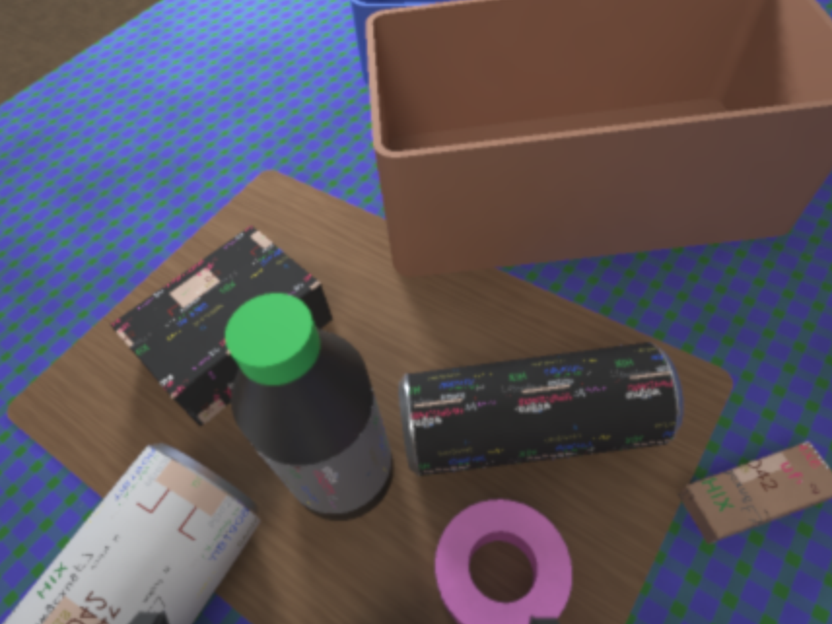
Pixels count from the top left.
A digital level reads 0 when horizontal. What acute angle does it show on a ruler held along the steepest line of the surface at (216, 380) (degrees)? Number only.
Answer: 90
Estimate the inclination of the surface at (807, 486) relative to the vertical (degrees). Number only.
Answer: 90
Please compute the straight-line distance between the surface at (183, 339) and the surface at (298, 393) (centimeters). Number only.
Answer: 14.8
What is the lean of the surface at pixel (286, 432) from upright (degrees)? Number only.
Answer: 29
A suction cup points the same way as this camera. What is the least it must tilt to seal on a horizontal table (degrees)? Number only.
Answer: 36
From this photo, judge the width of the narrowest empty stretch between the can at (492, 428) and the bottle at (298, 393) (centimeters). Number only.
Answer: 0.9
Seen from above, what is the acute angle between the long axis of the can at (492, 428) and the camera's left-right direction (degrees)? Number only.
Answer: 6
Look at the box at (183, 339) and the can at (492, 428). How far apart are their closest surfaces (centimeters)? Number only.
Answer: 7.9
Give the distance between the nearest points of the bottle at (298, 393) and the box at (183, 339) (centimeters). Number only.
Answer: 5.3
